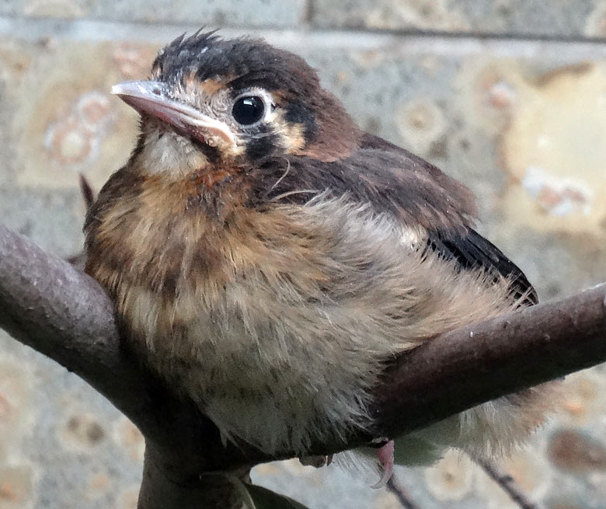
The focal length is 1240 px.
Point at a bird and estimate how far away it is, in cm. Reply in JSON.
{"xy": [290, 256], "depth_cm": 21.3}
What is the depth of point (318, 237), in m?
0.216
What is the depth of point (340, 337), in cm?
21.2
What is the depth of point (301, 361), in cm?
21.2
